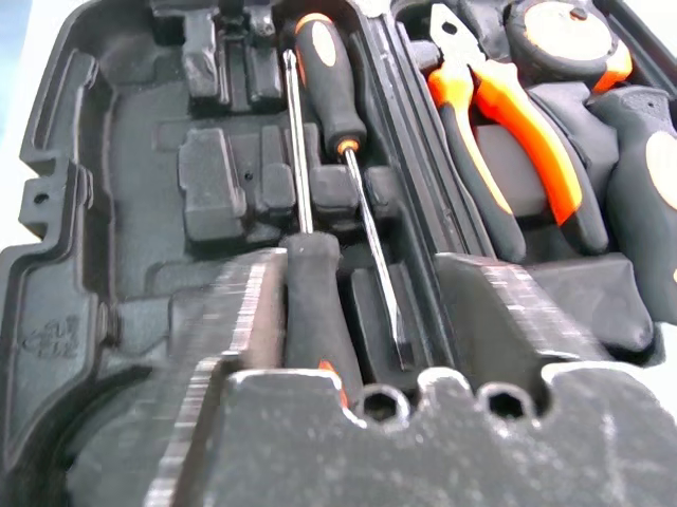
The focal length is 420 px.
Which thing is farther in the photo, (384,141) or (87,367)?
(384,141)

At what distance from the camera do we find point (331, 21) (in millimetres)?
212

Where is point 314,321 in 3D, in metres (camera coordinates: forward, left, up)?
(0.131, 0.006, -0.022)

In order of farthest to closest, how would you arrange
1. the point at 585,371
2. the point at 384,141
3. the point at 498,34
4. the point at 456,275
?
1. the point at 498,34
2. the point at 384,141
3. the point at 456,275
4. the point at 585,371

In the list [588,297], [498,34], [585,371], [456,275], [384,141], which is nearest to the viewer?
[585,371]

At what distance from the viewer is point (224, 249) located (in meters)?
0.156

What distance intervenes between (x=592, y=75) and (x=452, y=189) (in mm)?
111

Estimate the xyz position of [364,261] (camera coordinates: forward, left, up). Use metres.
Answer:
(0.158, -0.011, -0.004)

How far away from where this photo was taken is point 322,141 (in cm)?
17.9

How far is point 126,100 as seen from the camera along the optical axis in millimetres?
196

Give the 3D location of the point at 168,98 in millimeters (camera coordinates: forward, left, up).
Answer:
(198, 79, 72)

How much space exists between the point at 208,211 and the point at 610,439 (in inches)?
5.17

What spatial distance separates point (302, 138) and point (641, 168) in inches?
5.34

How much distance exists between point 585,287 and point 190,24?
0.203 metres

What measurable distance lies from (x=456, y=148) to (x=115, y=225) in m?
0.137

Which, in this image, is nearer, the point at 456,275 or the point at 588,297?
the point at 456,275

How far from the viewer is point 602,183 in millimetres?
171

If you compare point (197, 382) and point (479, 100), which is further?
point (479, 100)

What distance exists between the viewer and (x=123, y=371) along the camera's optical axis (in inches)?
5.00

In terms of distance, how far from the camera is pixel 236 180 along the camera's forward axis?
161 mm

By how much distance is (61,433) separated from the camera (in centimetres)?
11.8

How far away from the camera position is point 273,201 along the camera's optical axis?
0.153 m
